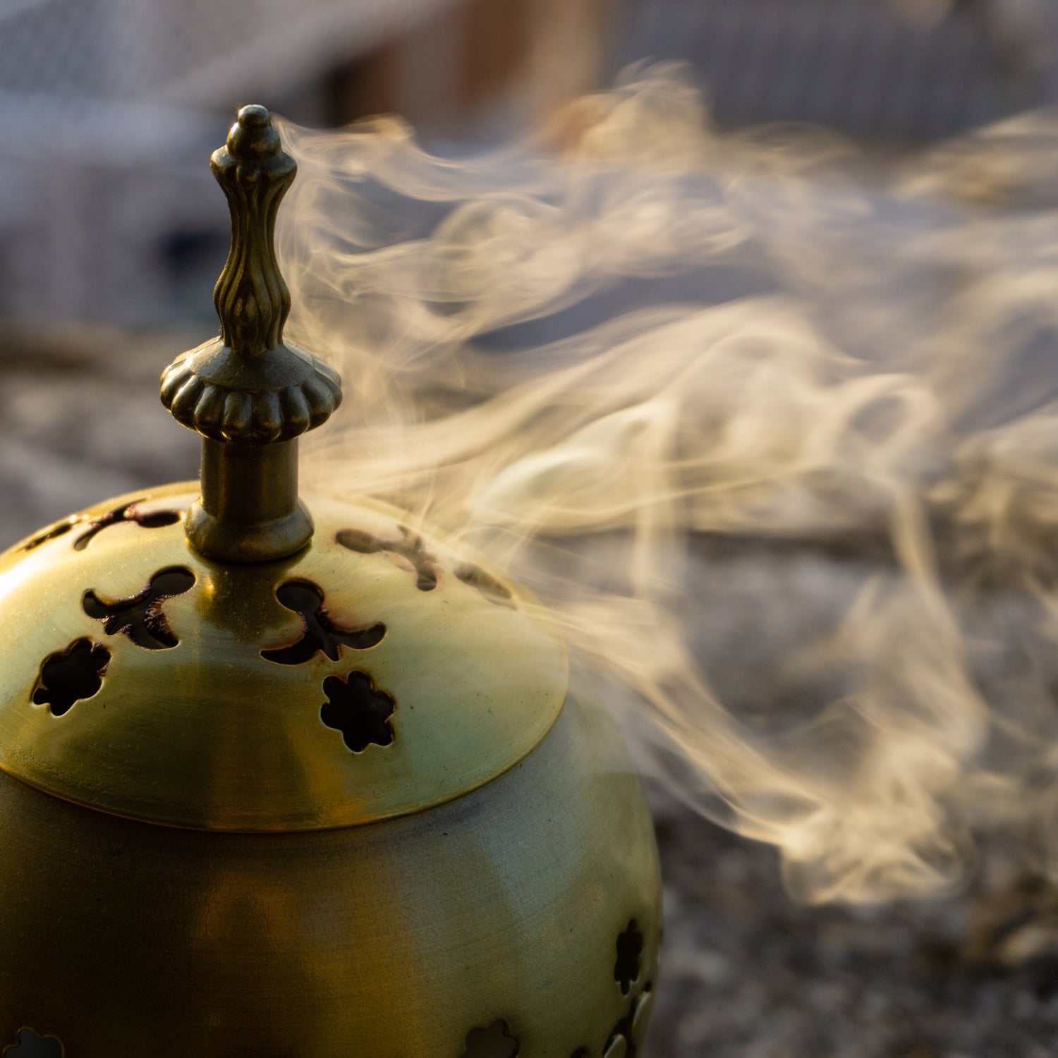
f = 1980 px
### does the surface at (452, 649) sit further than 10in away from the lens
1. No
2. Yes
1.

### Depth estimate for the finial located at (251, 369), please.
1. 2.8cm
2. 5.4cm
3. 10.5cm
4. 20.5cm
4.

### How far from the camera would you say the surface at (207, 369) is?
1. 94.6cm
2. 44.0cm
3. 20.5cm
3.

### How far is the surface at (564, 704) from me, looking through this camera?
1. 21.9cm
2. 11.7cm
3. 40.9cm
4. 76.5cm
1.

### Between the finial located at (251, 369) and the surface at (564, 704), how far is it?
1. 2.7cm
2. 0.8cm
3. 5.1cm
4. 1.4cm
3.

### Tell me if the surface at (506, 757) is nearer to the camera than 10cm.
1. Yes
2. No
2.

